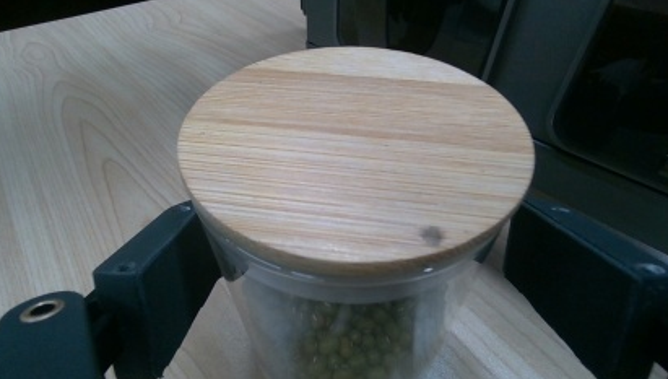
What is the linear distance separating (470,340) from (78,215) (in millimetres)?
181

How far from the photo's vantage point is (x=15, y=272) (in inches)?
5.74

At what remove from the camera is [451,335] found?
12.2 centimetres

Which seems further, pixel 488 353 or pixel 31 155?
pixel 31 155

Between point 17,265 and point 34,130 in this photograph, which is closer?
point 17,265

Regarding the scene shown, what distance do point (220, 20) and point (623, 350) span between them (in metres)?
0.402

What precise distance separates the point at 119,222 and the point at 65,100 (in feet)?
0.486

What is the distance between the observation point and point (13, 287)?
141 millimetres

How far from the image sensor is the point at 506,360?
11.6 cm

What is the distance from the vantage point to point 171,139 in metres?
0.213

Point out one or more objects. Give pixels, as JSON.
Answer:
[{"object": "green-filled jar", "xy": [355, 337]}]

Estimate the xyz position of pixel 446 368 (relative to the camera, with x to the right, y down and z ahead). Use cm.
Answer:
(3.7, 5.8, 11.5)

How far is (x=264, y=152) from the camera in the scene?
2.49 inches

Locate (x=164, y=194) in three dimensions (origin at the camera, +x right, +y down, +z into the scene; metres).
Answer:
(-0.085, 0.002, 0.177)

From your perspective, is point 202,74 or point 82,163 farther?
point 202,74

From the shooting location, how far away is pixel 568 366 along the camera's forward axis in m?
0.115

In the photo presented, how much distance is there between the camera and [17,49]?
31.5 cm

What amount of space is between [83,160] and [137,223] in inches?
2.76
